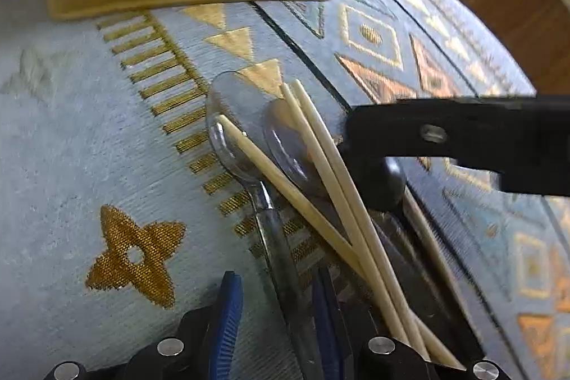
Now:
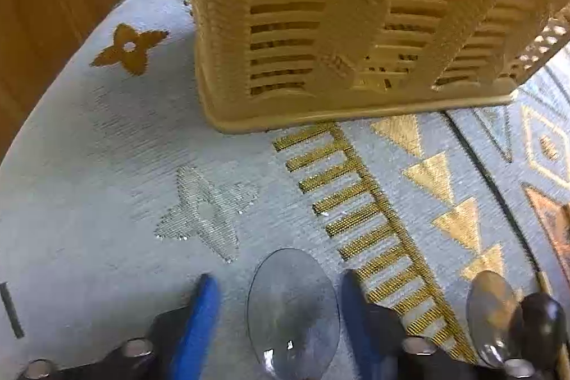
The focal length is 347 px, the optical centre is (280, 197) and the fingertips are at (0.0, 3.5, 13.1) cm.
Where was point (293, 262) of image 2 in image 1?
[98, 102]
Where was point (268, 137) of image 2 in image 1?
[94, 22]
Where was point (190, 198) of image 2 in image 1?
[27, 66]
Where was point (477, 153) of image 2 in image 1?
[284, 30]
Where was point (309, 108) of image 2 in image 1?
out of view
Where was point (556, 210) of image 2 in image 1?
[380, 79]
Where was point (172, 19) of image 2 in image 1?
out of view
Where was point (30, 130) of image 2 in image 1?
out of view
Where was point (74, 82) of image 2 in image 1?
out of view
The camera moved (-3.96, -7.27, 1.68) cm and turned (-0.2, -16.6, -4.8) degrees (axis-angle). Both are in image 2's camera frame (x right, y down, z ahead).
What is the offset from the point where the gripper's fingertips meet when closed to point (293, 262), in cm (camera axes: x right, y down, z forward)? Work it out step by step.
In image 1: (98, 102)
Lens distortion: too large to triangulate
Depth ≈ 13.4 cm
Right of the camera = (x − centre x) × depth ÷ focal length = (293 − 280) × 13.4 ÷ 347 = 0.5 cm
Down from the camera = (y − centre y) × depth ÷ focal length = (262 − 197) × 13.4 ÷ 347 = 2.5 cm
From the fingertips = (right, down, depth) − fingertips = (0.5, 2.5, 13.4) − (0.0, 3.5, 13.1) = (0.5, -1.0, 0.3) cm
Between the fingers? maybe
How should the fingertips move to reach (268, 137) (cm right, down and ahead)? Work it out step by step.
In image 1: (94, 22)
Lens distortion: too large to triangulate
Depth ≈ 14.9 cm
Right of the camera = (x − centre x) × depth ÷ focal length = (268 − 280) × 14.9 ÷ 347 = -0.5 cm
Down from the camera = (y − centre y) × depth ÷ focal length = (137 − 197) × 14.9 ÷ 347 = -2.6 cm
From the fingertips = (right, down, depth) − fingertips = (-0.5, -2.6, 14.9) − (0.0, 3.5, 13.1) = (-0.5, -6.1, 1.8) cm
Between the fingers? no
